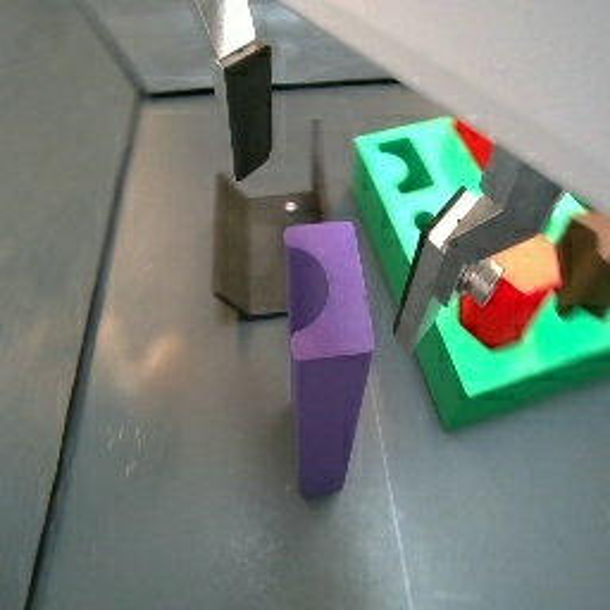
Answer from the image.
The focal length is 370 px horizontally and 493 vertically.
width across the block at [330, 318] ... 0.034 metres.
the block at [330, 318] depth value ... 0.165 metres.
